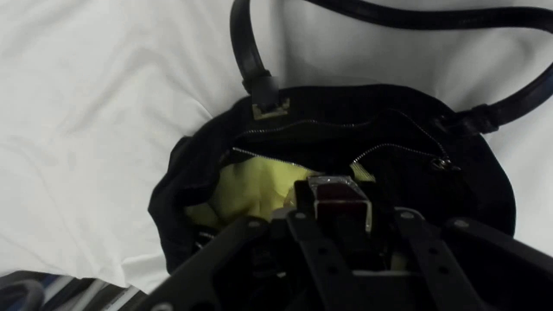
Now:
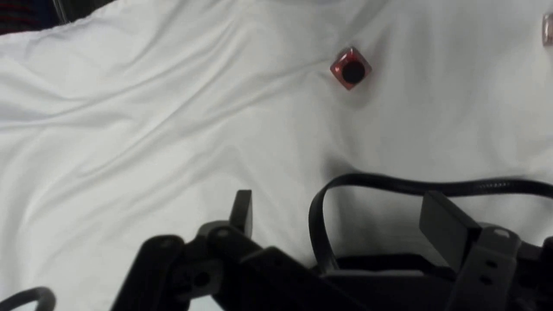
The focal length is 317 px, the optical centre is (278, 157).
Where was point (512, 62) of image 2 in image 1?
out of view
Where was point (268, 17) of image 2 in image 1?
out of view
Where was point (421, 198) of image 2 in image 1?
[380, 31]
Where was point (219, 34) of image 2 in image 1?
out of view
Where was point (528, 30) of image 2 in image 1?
out of view
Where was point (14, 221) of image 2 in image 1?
out of view
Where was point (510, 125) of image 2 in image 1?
out of view
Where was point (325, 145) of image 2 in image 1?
out of view
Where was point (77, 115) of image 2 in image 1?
out of view
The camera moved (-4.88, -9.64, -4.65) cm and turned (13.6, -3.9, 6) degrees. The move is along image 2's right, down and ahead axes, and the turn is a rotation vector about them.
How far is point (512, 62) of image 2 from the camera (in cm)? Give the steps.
Same point in image 1: out of view, so can't triangulate
Depth by eye: about 28.0 cm
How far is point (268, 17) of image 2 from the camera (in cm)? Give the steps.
Same point in image 1: out of view, so can't triangulate
Depth by eye: about 30.8 cm
